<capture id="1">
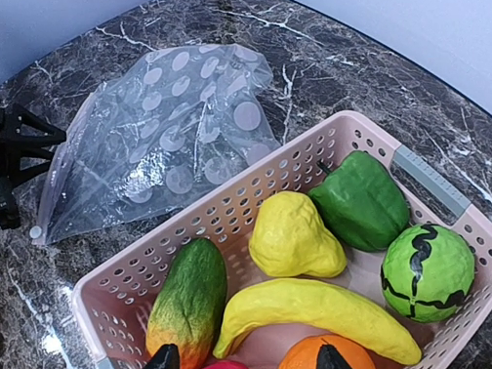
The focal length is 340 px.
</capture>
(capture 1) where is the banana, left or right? right
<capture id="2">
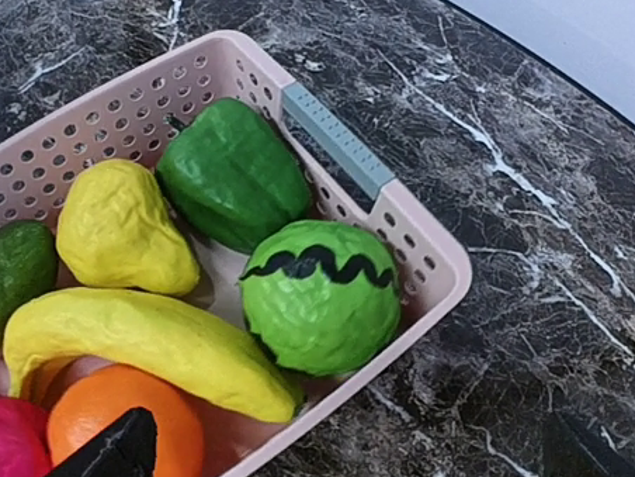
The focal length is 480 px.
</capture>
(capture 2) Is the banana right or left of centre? left
